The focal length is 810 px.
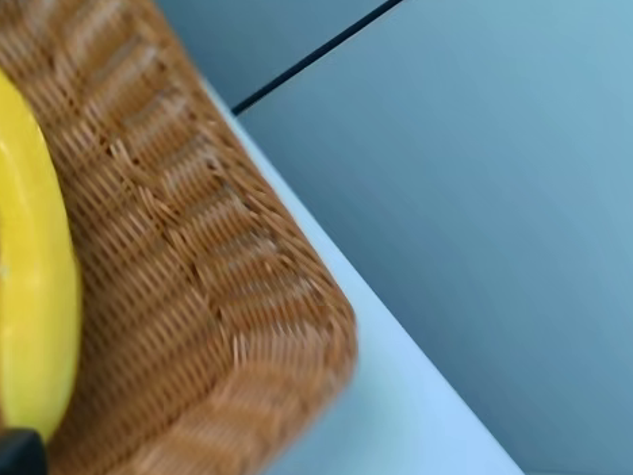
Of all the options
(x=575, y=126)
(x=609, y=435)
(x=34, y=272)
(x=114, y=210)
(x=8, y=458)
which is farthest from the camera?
(x=609, y=435)

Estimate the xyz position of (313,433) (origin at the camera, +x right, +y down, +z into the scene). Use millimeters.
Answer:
(-2, 113, 471)

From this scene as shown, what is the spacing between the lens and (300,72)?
2.075 feet

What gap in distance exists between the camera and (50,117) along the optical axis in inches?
16.08

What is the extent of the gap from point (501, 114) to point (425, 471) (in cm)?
23.3

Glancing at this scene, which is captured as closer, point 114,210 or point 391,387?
point 114,210

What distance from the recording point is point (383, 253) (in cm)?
69.8

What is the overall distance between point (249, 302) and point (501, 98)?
8.62 inches

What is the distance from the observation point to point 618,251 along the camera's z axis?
1.753ft

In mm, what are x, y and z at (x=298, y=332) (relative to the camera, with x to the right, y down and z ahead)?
(-9, 48, 415)

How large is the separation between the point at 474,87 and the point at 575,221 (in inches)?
4.42

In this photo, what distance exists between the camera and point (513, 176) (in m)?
0.554

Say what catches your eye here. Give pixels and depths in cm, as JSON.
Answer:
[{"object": "basket wall", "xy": [227, 295], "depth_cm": 42.8}, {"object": "banana", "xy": [34, 241], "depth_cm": 35.5}]

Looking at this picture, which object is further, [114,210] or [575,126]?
[575,126]

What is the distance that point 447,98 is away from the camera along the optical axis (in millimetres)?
550

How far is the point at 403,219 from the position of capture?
2.147 feet

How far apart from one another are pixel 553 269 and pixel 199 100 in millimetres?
308

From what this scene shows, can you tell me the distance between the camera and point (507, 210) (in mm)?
576
